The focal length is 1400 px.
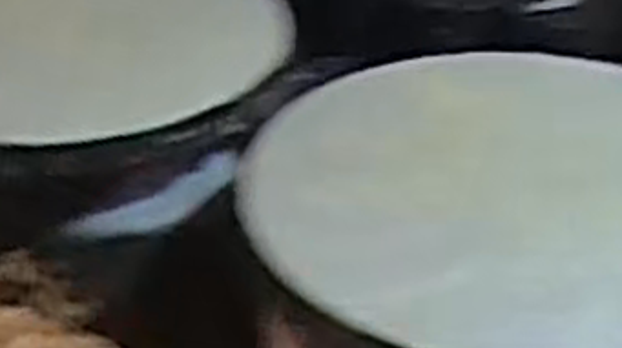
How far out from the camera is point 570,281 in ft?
2.802

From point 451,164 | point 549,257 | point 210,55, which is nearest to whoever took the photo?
point 549,257

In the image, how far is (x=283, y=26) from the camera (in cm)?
116.0

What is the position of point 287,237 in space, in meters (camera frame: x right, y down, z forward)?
(-0.016, 0.042, 0.922)

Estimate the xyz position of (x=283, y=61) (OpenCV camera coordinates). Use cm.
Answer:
(-2.2, -9.2, 113.7)

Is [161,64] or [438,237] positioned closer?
[438,237]

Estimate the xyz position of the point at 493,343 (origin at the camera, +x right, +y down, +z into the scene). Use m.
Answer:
(0.106, 0.099, 0.821)

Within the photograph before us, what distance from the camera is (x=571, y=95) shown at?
3.467 ft

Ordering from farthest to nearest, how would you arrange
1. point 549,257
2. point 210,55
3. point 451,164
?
point 210,55
point 451,164
point 549,257

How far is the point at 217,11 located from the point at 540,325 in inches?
18.67

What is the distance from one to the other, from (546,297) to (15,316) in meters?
0.353

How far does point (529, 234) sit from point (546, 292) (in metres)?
0.057

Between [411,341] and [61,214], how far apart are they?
1.096 ft

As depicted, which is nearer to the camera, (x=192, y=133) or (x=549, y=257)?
(x=549, y=257)

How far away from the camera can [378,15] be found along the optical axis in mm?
1408

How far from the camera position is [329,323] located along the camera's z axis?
84.8 cm

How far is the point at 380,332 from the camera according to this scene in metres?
0.839

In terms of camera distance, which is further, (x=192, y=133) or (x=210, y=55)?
(x=210, y=55)

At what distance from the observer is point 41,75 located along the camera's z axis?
1.296 metres

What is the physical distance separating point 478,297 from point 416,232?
81 mm

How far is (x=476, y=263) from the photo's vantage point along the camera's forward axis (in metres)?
0.880

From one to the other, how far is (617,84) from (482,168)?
7.60 inches

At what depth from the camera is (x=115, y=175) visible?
1.040 meters
